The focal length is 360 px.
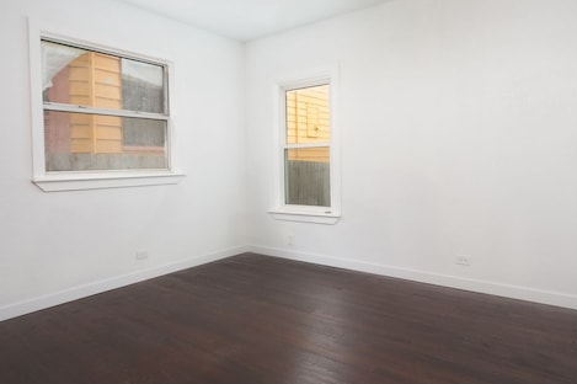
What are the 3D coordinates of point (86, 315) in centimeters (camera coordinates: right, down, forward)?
(-157, 95, 293)

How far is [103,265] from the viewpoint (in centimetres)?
344

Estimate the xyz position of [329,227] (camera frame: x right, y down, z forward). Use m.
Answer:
(0.46, 0.38, 4.10)

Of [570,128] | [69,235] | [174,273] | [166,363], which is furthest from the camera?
[174,273]

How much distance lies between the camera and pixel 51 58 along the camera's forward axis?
10.1 ft

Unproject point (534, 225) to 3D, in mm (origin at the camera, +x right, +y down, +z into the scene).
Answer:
(1977, 265, 2906)

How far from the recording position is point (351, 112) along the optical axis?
383 centimetres

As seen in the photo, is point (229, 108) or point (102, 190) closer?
point (102, 190)

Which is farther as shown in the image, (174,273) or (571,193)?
(174,273)

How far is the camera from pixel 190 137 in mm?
4138

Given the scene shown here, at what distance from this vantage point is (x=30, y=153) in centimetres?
293

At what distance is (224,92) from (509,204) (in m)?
3.32

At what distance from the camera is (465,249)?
3244 millimetres

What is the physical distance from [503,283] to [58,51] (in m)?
4.28

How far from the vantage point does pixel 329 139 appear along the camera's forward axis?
163 inches

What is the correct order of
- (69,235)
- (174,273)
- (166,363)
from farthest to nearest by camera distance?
(174,273) → (69,235) → (166,363)

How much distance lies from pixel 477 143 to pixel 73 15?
12.0 ft

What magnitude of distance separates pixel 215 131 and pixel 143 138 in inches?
35.5

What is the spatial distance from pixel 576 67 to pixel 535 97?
324mm

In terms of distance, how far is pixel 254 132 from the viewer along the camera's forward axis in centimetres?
472

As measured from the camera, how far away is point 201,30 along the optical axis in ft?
13.7

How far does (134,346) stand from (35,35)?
251 centimetres

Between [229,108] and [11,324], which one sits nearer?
[11,324]
